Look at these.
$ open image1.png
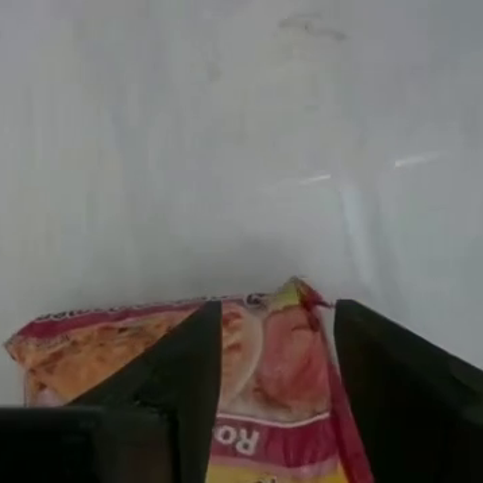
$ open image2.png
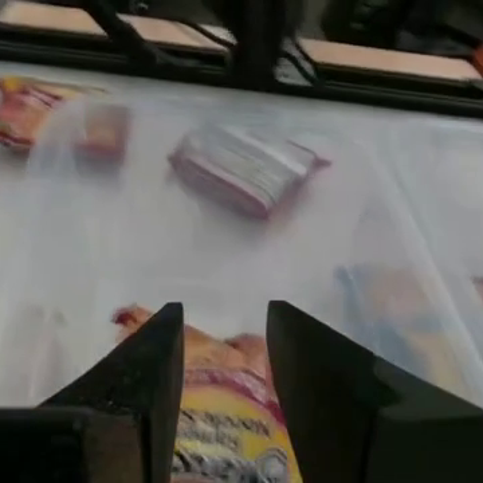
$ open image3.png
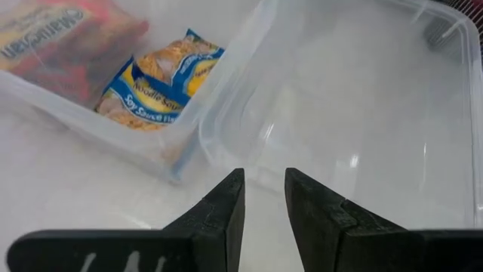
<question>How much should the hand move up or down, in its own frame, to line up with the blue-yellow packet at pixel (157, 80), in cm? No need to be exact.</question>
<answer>Move 2 cm up.</answer>
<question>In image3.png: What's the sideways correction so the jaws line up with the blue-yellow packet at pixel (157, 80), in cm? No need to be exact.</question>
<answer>Roughly 11 cm left for the blue-yellow packet at pixel (157, 80).</answer>
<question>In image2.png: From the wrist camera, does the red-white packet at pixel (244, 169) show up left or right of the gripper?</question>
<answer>Right, I think.</answer>
